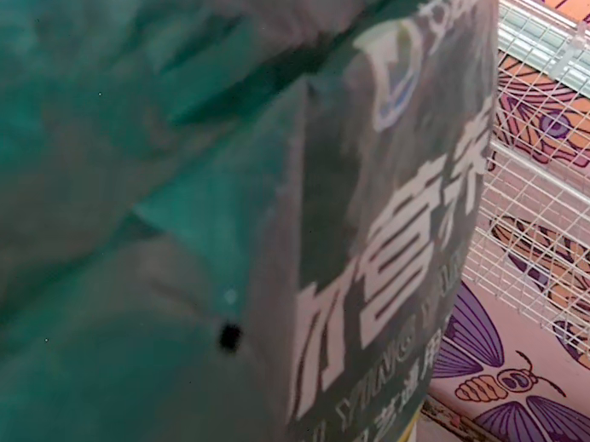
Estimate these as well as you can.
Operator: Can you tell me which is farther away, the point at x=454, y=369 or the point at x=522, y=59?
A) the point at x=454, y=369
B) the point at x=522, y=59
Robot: A
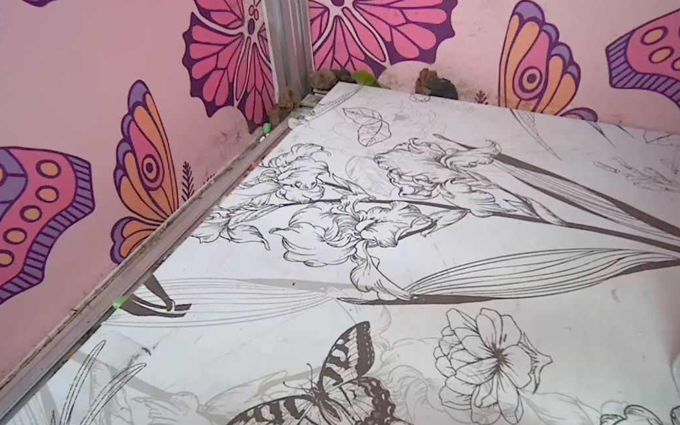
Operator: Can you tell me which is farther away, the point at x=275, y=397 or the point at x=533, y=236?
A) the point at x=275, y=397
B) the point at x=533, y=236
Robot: B
